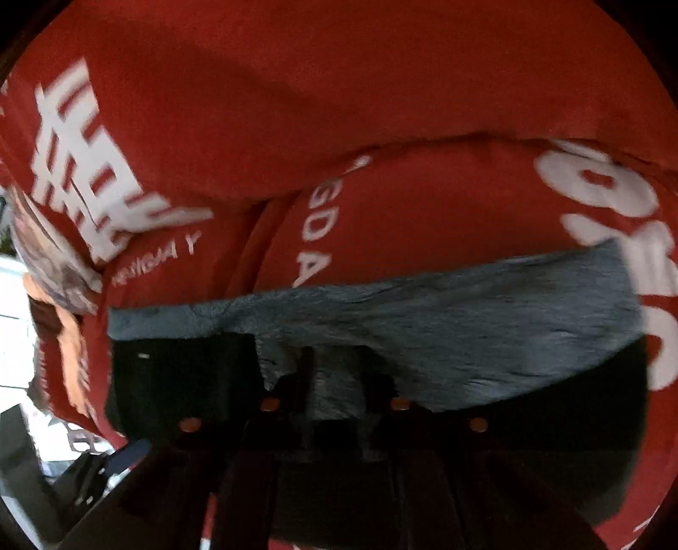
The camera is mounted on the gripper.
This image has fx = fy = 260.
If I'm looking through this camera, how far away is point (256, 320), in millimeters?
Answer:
185 mm
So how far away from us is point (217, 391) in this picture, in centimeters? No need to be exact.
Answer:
20 cm
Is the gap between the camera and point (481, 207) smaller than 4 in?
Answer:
no
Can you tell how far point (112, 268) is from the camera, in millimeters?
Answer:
399 mm
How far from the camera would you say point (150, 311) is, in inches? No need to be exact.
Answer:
9 in
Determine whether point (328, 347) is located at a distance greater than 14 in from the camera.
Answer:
no
